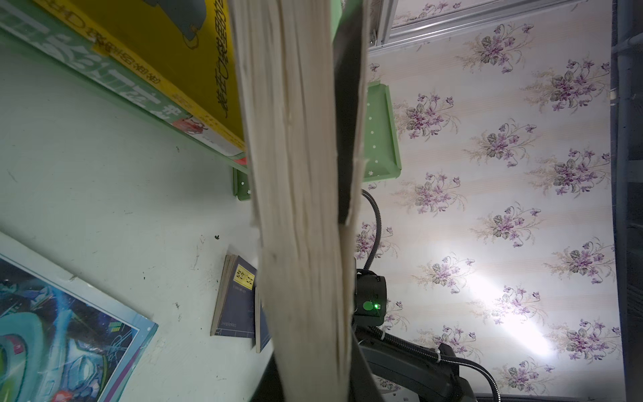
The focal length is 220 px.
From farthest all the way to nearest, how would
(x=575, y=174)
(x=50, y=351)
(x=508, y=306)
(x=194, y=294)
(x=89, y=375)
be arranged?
(x=508, y=306)
(x=575, y=174)
(x=194, y=294)
(x=89, y=375)
(x=50, y=351)

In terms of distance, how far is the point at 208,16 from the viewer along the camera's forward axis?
0.182 metres

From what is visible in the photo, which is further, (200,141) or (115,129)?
(115,129)

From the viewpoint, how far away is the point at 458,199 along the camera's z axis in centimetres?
66.2

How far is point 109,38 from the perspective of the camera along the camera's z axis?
0.360ft

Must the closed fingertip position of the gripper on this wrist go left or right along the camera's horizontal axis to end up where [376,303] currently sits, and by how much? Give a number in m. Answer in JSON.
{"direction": "right", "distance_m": 0.091}

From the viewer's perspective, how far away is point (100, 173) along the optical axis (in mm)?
248

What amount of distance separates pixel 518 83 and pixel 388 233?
20.04 inches

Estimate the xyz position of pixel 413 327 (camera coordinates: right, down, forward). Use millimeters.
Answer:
(310, 390, 728)

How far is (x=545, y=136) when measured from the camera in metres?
0.607

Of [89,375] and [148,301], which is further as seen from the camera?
[148,301]

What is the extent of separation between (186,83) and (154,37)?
0.090 feet

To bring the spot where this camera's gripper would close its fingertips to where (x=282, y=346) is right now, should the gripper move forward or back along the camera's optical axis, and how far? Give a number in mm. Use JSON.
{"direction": "back", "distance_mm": 39}

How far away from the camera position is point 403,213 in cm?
69.3

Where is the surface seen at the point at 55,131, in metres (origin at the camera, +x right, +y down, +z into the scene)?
(-0.248, -0.059, 0.214)

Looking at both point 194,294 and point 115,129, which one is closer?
point 115,129

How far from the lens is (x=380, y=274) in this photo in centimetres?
72.6

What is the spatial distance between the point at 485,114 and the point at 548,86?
0.157 metres

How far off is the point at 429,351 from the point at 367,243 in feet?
1.187

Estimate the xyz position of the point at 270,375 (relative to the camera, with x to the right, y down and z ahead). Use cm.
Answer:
(-1.3, 4.6, 6.3)

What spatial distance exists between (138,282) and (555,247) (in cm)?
95.8

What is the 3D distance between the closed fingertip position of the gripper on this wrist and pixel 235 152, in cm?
20.5

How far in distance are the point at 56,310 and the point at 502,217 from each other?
34.86 inches

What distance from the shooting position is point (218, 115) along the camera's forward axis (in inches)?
7.41

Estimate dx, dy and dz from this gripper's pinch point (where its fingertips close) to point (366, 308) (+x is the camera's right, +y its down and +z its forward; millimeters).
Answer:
(77, 108, 255)

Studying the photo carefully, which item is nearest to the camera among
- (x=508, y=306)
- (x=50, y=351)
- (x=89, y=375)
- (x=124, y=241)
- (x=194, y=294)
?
(x=50, y=351)

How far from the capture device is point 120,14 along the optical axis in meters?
0.113
